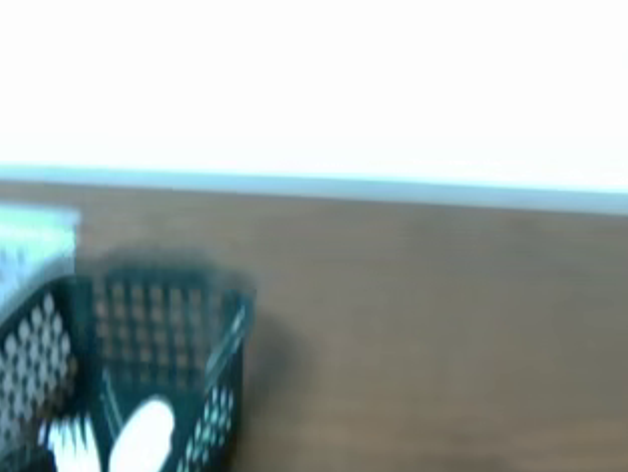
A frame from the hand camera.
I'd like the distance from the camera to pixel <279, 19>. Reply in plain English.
The depth is 22.7 inches.
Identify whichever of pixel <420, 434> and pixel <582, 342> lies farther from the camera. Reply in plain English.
The farther one is pixel <582, 342>.
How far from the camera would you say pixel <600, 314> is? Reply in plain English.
Looks like 18.2 inches.
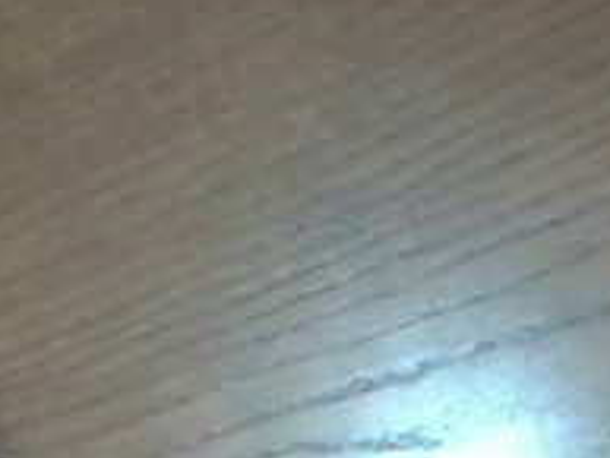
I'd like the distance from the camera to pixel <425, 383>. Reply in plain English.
The depth is 9.5 inches.
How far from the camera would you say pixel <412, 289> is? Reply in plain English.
Looks like 9.3 inches.
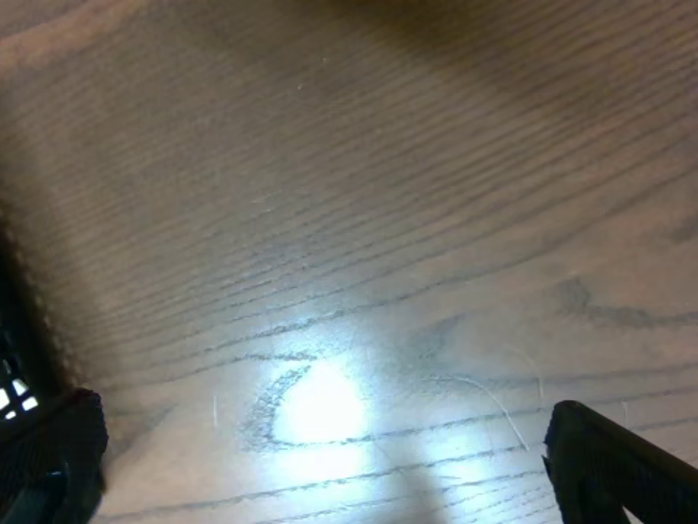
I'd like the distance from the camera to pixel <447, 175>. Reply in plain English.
The depth is 8.4 inches.
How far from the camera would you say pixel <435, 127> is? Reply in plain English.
Looks like 8.3 inches.
